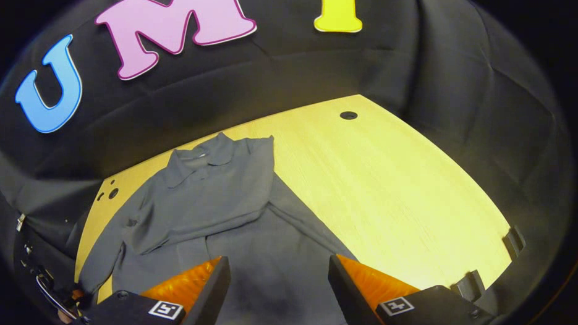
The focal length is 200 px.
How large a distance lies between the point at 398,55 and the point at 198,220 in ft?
2.777

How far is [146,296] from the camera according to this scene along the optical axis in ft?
0.183

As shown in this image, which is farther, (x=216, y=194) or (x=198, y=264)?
(x=216, y=194)

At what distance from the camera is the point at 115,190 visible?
20.01 inches

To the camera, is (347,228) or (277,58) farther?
(277,58)

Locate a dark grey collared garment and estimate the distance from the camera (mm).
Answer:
(222, 196), 396 mm

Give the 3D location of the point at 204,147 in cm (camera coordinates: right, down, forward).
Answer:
(-25.2, -5.3, 55.6)

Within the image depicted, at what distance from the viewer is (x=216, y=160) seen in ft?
1.656

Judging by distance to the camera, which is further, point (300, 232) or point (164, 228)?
point (164, 228)

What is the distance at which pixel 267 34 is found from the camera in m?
0.400

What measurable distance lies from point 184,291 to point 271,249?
21.9 cm

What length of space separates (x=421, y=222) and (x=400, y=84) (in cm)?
61.5

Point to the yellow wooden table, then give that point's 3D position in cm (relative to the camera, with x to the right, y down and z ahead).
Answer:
(402, 183), at (22.6, 4.3, 34.7)

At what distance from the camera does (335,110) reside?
61.9cm

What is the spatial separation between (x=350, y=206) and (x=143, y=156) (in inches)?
27.13

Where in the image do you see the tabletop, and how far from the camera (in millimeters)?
[348,115], 582 millimeters

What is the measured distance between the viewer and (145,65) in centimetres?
33.1

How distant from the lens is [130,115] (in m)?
0.423

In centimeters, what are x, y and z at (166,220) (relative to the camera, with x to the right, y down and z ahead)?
(-27.0, 14.3, 36.1)

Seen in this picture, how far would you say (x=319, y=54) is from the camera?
19.51 inches
